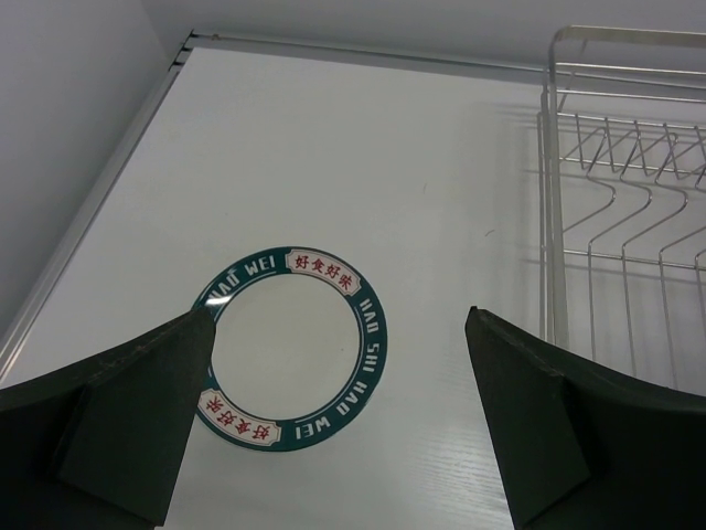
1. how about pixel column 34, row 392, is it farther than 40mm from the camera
Yes.
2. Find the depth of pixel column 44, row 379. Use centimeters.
8.7cm.
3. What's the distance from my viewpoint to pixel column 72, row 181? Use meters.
0.549m.
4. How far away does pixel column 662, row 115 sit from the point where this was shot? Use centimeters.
48.9cm.
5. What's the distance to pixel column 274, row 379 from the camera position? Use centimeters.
36.3cm.
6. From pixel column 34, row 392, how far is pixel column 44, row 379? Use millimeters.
10mm.
